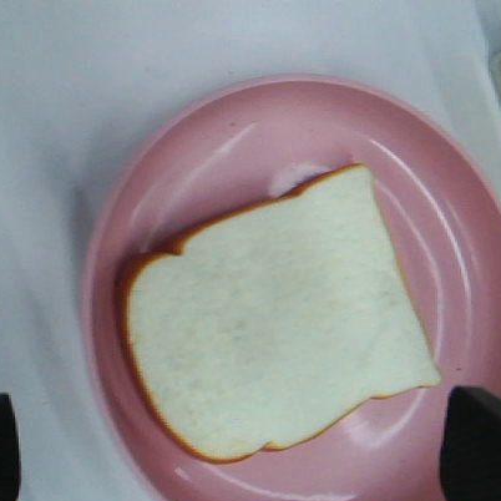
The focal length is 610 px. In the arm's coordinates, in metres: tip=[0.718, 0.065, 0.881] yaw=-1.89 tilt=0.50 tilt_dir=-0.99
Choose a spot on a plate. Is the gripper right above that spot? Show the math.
Plate: at (347, 497)
Spot straight below the gripper: (115, 354)
Error right in the picture ≈ 0.110 m
Error up in the picture ≈ -0.069 m
Picture right, in the arm's axes = (cos(yaw), sin(yaw)) = (cos(-1.89), sin(-1.89)) = (-0.314, -0.949)
Picture up, in the arm's axes = (-sin(yaw), cos(yaw)) = (0.949, -0.314)
Move = error right × picture right + error up × picture up = 0.110 × (-0.314, -0.949) + (-0.069) × (0.949, -0.314) = (-0.100, -0.083) m
Target = tip + move = (0.718, 0.065) + (-0.100, -0.083) = (0.618, -0.018) m
Distance to move = √((-0.100)² + (-0.083)²) = 0.130 m
Lined up (within 0.02 m)? 0.130 ≥ 0.02, so no
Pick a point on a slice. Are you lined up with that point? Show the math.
Slice: at (272, 318)
Spot straight below the gripper: (115, 354)
Error right in the picture ≈ 0.065 m
Error up in the picture ≈ 0.015 m
Picture right, in the arm's axes = (cos(yaw), sin(yaw)) = (cos(-1.89), sin(-1.89)) = (-0.314, -0.949)
Picture up, in the arm's axes = (-sin(yaw), cos(yaw)) = (0.949, -0.314)
Move = error right × picture right + error up × picture up = 0.065 × (-0.314, -0.949) + 0.015 × (0.949, -0.314) = (-0.006, -0.066) m
Target = tip + move = (0.718, 0.065) + (-0.006, -0.066) = (0.712, -0.001) m
Distance to move = √((-0.006)² + (-0.066)²) = 0.066 m
Lined up (within 0.02 m)? 0.066 ≥ 0.02, so no
